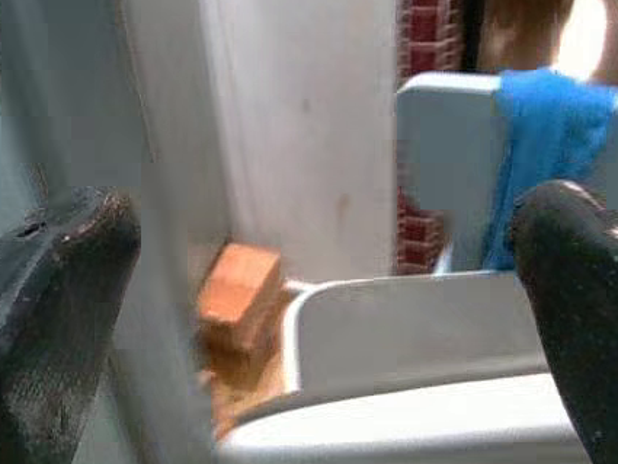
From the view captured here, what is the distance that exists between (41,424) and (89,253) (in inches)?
0.88

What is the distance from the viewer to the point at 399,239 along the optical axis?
3.233 ft

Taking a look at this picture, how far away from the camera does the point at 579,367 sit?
85mm

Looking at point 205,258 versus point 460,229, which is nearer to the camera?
point 460,229

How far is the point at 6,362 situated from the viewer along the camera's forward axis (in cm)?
6.1

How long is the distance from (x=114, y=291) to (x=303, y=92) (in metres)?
0.851

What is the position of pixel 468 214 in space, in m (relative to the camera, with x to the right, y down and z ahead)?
(0.187, -0.021, 0.698)

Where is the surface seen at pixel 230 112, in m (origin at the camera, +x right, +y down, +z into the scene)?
(-0.134, -0.203, 0.979)

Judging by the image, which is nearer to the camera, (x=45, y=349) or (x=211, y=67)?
(x=45, y=349)

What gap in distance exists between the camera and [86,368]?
3.26 inches

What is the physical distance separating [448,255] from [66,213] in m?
0.712

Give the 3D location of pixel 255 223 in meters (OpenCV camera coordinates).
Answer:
(-0.102, -0.017, 1.104)

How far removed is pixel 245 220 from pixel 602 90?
0.690 metres

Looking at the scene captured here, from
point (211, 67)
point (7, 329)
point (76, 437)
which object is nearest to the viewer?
point (7, 329)

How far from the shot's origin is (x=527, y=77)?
57.9cm

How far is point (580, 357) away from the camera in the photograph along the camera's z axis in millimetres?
84

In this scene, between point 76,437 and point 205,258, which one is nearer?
point 76,437

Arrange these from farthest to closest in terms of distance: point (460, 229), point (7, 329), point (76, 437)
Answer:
point (460, 229)
point (76, 437)
point (7, 329)

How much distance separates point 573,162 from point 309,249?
0.591m

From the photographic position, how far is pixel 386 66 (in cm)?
84.8

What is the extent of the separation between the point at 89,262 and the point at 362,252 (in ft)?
3.224

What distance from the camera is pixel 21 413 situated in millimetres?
64

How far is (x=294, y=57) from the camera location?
2.904ft
